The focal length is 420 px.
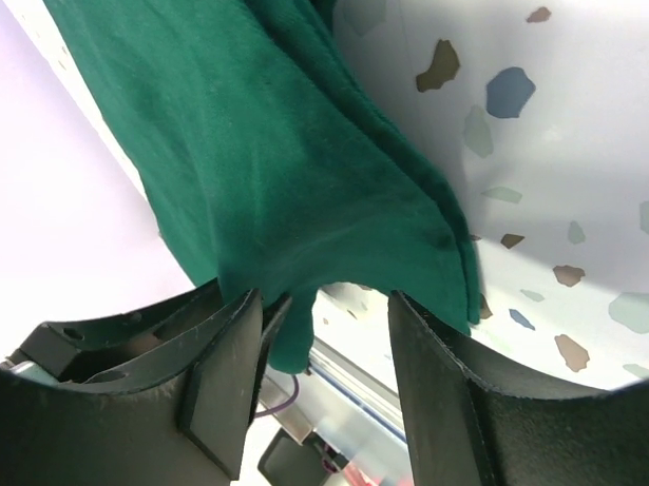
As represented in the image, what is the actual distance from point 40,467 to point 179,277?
80.3cm

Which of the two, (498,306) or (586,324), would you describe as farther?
(498,306)

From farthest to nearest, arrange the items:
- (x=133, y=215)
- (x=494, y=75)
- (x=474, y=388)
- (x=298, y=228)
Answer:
(x=133, y=215) → (x=298, y=228) → (x=494, y=75) → (x=474, y=388)

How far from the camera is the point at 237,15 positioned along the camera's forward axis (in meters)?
0.12

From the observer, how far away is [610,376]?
0.15 m

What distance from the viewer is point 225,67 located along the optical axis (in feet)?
0.43

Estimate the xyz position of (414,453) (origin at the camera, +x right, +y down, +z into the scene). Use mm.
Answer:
(23, 54, 105)

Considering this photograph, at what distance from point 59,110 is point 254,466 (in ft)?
7.44

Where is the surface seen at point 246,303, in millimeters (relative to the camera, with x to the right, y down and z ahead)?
(-24, 18, 127)

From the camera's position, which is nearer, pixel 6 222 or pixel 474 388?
pixel 474 388

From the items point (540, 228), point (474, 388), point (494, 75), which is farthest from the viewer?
point (540, 228)

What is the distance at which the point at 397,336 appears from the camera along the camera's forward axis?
0.425ft

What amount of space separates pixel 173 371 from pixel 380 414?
1.295 feet

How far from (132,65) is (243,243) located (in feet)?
0.30

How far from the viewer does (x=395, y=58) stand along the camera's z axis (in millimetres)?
129

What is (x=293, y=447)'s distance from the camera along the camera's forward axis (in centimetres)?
228.4

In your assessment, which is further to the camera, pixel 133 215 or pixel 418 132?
pixel 133 215

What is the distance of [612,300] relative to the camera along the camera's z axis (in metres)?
0.13

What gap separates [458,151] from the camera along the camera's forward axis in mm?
134

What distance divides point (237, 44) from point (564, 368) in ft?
0.56

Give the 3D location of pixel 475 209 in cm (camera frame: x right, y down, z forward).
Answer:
(5.3, -1.2, 14.5)

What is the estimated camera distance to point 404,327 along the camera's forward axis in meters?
0.12

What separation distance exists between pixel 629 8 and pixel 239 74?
10.0cm
